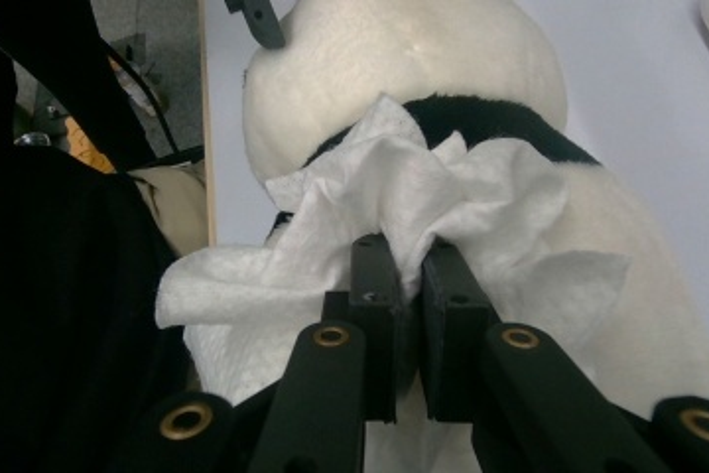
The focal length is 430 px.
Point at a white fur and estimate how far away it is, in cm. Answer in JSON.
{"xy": [412, 50], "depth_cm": 14.7}
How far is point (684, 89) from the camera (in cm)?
25.1
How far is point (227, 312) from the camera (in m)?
0.097
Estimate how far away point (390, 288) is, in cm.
8.0
